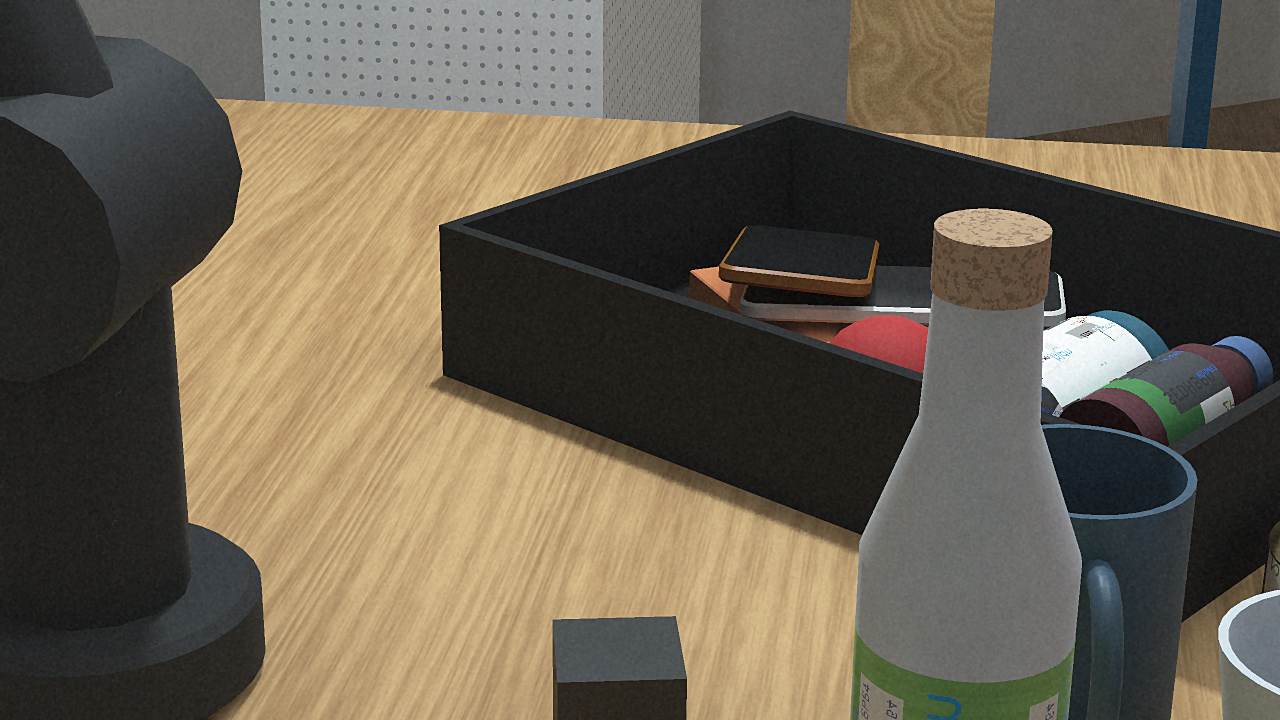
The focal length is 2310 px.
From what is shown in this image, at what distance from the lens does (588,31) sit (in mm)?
2143

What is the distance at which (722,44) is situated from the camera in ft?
13.480

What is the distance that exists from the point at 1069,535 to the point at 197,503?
0.460m

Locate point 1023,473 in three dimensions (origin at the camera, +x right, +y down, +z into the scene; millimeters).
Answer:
(99, 29, 598)

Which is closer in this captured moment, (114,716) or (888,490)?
(888,490)

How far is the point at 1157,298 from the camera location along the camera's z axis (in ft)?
3.647

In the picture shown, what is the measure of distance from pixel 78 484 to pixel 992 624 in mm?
328

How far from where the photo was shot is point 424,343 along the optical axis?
112.8cm

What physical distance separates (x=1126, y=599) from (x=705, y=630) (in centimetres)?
18.2

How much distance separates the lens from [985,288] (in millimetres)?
580

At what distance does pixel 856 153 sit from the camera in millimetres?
1211

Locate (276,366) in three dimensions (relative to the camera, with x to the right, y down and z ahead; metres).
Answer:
(-0.173, 0.003, 1.100)

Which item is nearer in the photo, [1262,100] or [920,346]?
[920,346]

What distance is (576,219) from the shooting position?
1.123m

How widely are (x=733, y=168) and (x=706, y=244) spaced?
0.139ft

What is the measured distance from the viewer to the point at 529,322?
40.95 inches

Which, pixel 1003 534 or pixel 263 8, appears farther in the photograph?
pixel 263 8

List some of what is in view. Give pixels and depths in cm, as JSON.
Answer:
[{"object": "bottle", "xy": [973, 504], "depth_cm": 59.6}]
